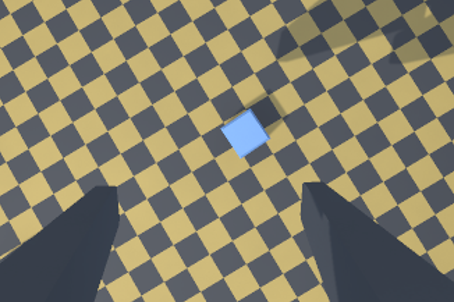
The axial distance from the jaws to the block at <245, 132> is 9cm.
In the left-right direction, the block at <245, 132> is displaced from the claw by 2cm to the right.
